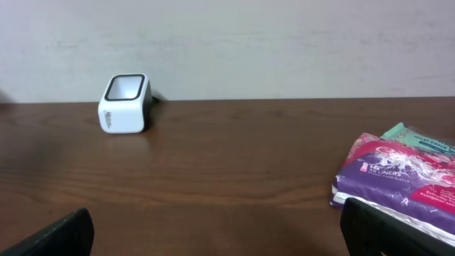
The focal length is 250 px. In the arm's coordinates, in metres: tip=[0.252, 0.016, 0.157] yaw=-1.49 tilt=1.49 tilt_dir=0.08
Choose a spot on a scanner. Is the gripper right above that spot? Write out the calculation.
Scanner: pixel (124, 102)
Spot straight below the gripper: below the picture
Gap right in the picture ≈ -0.170 m
Gap up in the picture ≈ 0.373 m
Picture right, in the arm's axes = (cos(yaw), sin(yaw)) = (cos(-1.49), sin(-1.49)) = (0.081, -0.997)
Picture up, in the arm's axes = (-sin(yaw), cos(yaw)) = (0.997, 0.081)
Move = gap right × picture right + gap up × picture up = -0.170 × (0.081, -0.997) + 0.373 × (0.997, 0.081) = (0.358, 0.200) m
Target = tip + move = (0.252, 0.016) + (0.358, 0.200) = (0.610, 0.216) m
Distance to move = √(0.358² + 0.200²) = 0.410 m
Lined up (within 0.02 m)? 0.410 ≥ 0.02, so no
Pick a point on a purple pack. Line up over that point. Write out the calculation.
Purple pack: pixel (407, 182)
Spot straight below the gripper: below the picture
Gap right in the picture ≈ 0.204 m
Gap up in the picture ≈ 0.139 m
Picture right, in the arm's axes = (cos(yaw), sin(yaw)) = (cos(-1.49), sin(-1.49)) = (0.081, -0.997)
Picture up, in the arm's axes = (-sin(yaw), cos(yaw)) = (0.997, 0.081)
Move = gap right × picture right + gap up × picture up = 0.204 × (0.081, -0.997) + 0.139 × (0.997, 0.081) = (0.155, -0.192) m
Target = tip + move = (0.252, 0.016) + (0.155, -0.192) = (0.407, -0.176) m
Distance to move = √(0.155² + (-0.192)²) = 0.247 m
Lined up already (within 0.02 m)? 0.247 ≥ 0.02, so no
